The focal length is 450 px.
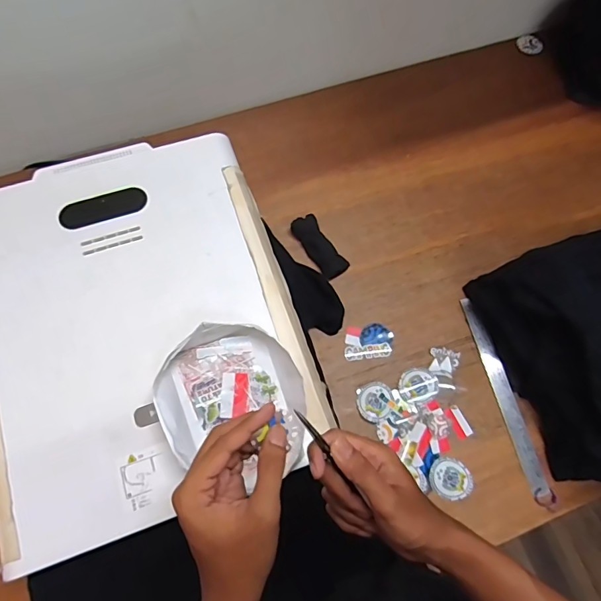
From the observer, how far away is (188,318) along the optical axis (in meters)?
0.594

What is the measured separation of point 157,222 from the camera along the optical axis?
2.087ft

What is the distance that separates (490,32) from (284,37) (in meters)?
0.475

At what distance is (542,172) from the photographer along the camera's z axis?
90.1 cm

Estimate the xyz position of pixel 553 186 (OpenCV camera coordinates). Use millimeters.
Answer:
(503, -226, 892)

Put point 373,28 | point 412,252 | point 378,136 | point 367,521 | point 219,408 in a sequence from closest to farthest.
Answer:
point 367,521 → point 219,408 → point 412,252 → point 378,136 → point 373,28

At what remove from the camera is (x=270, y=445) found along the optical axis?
346 mm

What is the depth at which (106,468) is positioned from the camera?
525 mm

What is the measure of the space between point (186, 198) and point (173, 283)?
0.431ft

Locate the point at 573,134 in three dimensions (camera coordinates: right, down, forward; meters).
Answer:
(0.560, -0.340, 0.918)

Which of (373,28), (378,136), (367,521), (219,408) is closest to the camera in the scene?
(367,521)

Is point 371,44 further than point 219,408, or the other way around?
point 371,44

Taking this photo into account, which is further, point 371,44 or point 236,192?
point 371,44

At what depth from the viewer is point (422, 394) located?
28.66 inches

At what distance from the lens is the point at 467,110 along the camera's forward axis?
0.967m

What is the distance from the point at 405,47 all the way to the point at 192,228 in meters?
0.767

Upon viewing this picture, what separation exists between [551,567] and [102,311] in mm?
1448

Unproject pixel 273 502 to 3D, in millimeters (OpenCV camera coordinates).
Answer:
(-20, 148, 328)

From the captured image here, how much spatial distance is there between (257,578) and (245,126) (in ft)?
2.853

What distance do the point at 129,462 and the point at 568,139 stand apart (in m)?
0.994

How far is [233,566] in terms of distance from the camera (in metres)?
0.317

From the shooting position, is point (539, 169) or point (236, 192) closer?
point (236, 192)

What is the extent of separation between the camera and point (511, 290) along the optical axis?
66.0cm
